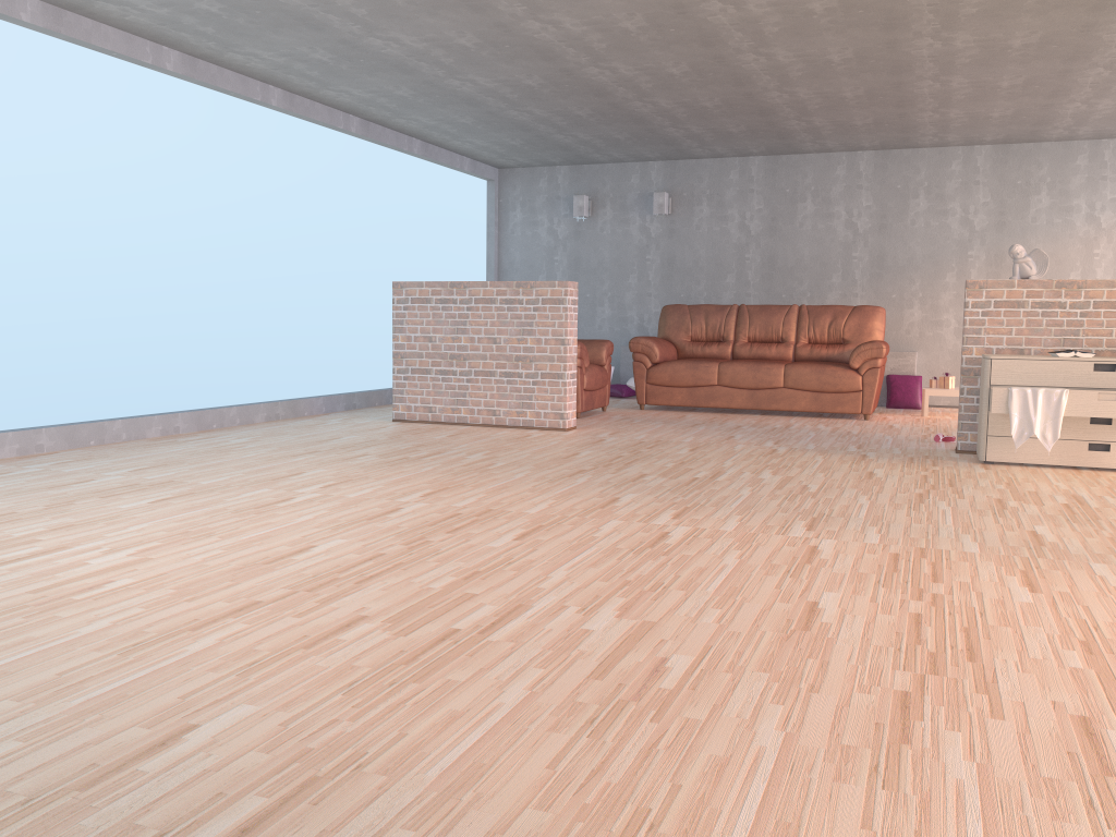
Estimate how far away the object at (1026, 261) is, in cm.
578.8
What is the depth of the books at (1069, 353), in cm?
541.4
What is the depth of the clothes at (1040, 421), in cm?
516.9
